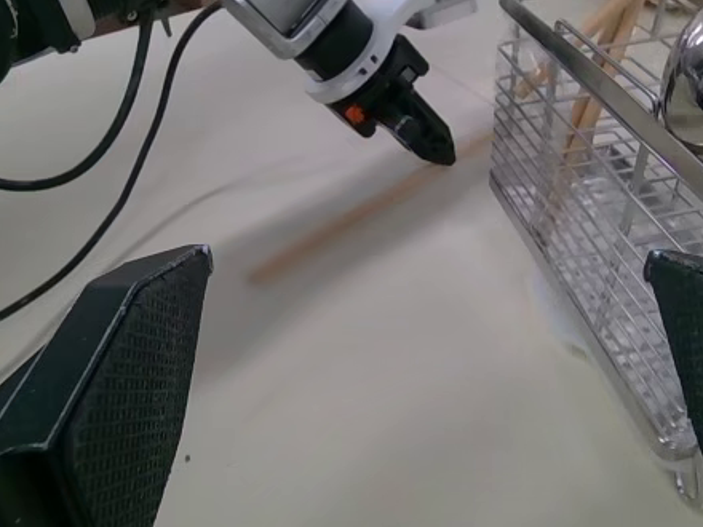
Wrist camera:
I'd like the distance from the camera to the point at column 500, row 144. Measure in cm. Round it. The depth is 38 centimetres.
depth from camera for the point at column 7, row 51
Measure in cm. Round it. 23 centimetres, roughly.
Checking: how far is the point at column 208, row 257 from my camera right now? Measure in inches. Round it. Depth: 4 inches.
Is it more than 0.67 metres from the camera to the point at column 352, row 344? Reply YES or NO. NO
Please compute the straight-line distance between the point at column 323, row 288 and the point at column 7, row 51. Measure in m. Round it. My estimate is 0.19 metres.
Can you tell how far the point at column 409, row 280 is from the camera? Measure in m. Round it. I'd estimate 0.36 metres.
